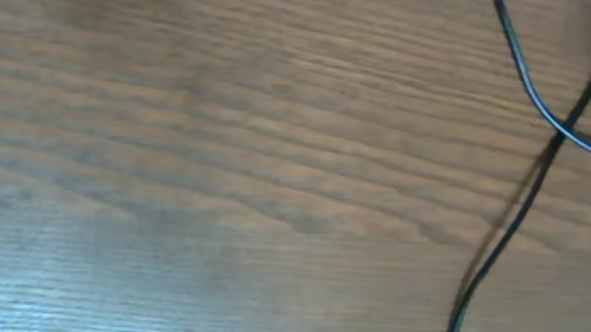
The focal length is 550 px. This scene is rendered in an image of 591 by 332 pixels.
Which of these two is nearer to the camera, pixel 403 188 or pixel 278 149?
pixel 278 149

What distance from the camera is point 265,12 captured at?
0.297 meters

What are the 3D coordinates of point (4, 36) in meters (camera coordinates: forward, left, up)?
(0.253, 0.141, 0.063)

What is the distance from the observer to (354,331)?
0.332 meters

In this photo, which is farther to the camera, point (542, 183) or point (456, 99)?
point (542, 183)

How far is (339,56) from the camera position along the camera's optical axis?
0.314 meters

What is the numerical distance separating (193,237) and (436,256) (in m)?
0.151

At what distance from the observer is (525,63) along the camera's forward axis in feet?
1.172

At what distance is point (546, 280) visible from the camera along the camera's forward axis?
1.238 ft

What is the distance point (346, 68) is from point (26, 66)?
0.560 ft

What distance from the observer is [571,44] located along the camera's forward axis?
36.8 centimetres

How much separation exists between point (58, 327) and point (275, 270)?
0.394ft

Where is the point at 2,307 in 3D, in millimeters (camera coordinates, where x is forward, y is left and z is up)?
(263, 148, -72)

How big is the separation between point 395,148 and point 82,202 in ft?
0.589

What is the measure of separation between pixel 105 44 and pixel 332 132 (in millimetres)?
132

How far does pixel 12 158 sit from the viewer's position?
0.259 metres

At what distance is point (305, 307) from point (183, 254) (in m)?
0.079

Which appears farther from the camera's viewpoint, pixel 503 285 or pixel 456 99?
pixel 503 285

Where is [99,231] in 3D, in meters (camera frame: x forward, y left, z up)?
(0.276, 0.102, -0.034)

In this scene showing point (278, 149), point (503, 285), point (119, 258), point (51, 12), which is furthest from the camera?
point (503, 285)

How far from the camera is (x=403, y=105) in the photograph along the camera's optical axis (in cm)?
33.1

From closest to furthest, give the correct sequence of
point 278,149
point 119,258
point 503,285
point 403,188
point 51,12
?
point 51,12
point 119,258
point 278,149
point 403,188
point 503,285

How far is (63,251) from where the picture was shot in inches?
10.68
